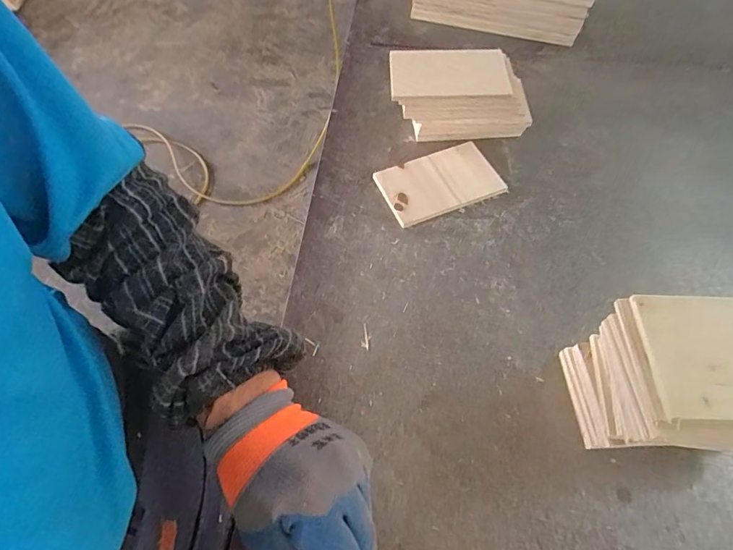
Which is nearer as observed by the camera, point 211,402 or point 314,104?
point 211,402

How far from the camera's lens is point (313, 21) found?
229.4 centimetres

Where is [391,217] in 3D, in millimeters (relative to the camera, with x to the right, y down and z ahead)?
(38, -89, 686)

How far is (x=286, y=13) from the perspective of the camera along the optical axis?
235.3 centimetres

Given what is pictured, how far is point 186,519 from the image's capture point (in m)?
0.374

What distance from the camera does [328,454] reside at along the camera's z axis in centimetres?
27.8

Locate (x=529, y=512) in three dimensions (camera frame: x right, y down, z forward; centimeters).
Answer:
(17.7, 25.7, 48.2)

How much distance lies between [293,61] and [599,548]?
2129 mm

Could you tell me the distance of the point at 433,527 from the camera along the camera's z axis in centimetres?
47.4

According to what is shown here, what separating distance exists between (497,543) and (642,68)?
3.312ft

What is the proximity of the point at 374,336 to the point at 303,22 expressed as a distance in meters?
2.293

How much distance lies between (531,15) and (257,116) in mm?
1347

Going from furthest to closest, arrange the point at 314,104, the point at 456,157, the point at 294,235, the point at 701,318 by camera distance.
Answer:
the point at 314,104, the point at 294,235, the point at 456,157, the point at 701,318

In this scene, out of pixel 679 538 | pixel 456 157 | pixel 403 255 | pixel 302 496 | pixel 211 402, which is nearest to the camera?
pixel 302 496

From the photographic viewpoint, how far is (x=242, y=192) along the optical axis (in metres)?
1.733

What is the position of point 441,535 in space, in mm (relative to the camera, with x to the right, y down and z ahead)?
(79, 276, 470)

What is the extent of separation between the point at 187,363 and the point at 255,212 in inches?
56.44

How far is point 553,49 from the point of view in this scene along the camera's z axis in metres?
0.955

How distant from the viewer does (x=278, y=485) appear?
0.263 m

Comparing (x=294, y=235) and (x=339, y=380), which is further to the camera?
(x=294, y=235)

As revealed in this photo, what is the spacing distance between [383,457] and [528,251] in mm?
364

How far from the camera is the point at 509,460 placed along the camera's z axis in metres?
0.509

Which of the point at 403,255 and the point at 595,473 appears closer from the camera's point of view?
the point at 595,473
